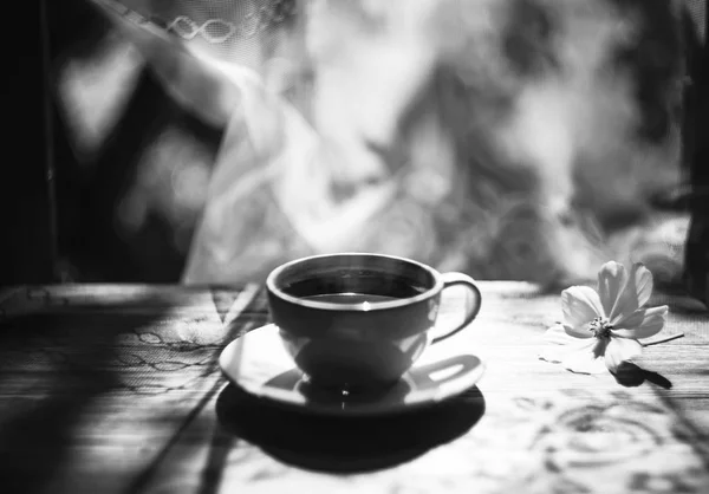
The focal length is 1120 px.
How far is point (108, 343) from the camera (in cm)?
68.2
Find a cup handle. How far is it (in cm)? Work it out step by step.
Pixel: (472, 311)
Edge pixels: (453, 335), (464, 274)
Size in the image = sqrt((464 - 453)^2 + (335 - 274)^2) = 62 px
Physical size ≈ 3.3 cm
Distance from the camera = focal length * physical size / size in the image = 1120 * 3.3 / 62 = 59.6 cm
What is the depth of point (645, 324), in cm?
65.6
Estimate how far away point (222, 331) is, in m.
0.70
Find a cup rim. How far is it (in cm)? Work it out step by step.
Pixel: (353, 306)
Edge pixels: (266, 285), (441, 285)
Size in the image = 441 - 266 = 175 px
Physical size ≈ 9.3 cm
Distance from the camera = focal length * physical size / size in the image = 1120 * 9.3 / 175 = 59.5 cm
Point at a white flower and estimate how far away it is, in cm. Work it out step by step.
Pixel: (605, 320)
Edge pixels: (555, 362), (651, 278)
Size in the image = sqrt((651 - 555)^2 + (362 - 278)^2) = 128 px
Physical size ≈ 7.6 cm
Distance from the camera = focal length * physical size / size in the image = 1120 * 7.6 / 128 = 66.5 cm
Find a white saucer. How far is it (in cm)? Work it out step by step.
Pixel: (294, 390)
Edge pixels: (223, 371), (472, 385)
Size in the image = sqrt((472 - 223)^2 + (385 - 371)^2) = 249 px
Physical size ≈ 13.2 cm
Distance from the camera = focal length * physical size / size in the image = 1120 * 13.2 / 249 = 59.4 cm
